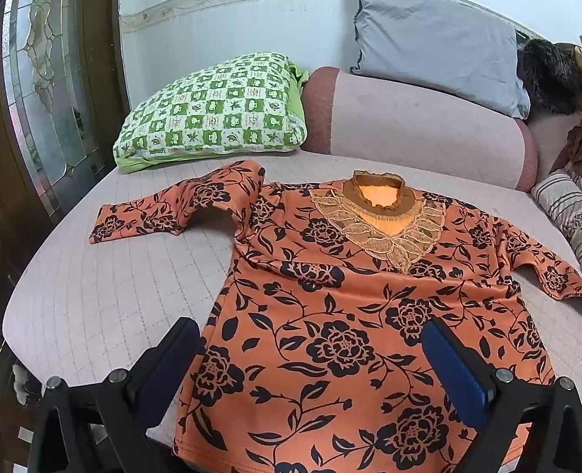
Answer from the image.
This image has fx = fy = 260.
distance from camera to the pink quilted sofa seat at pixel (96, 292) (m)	0.322
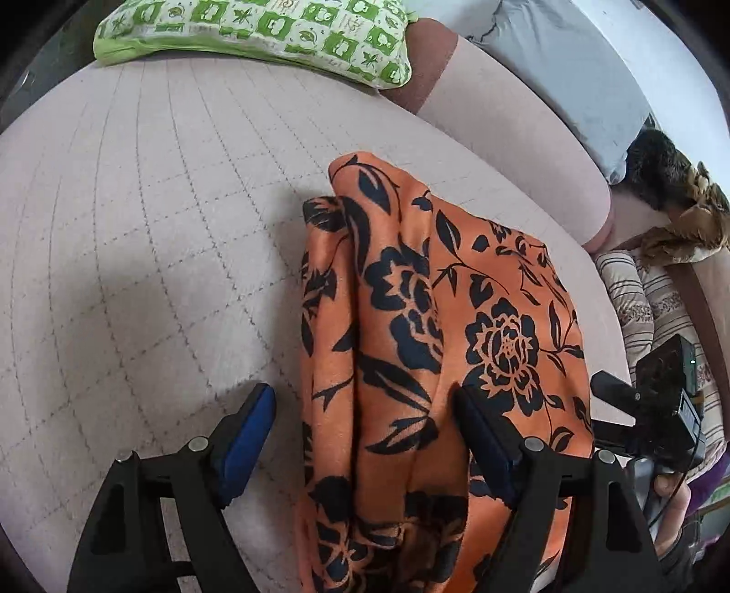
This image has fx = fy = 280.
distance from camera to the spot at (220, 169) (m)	0.177
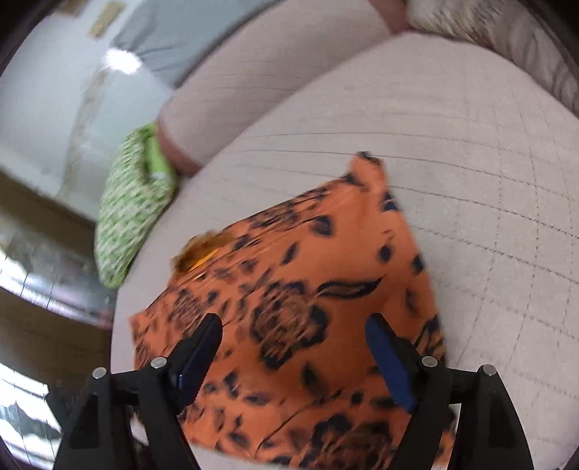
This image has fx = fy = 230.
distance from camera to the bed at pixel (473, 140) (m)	0.151
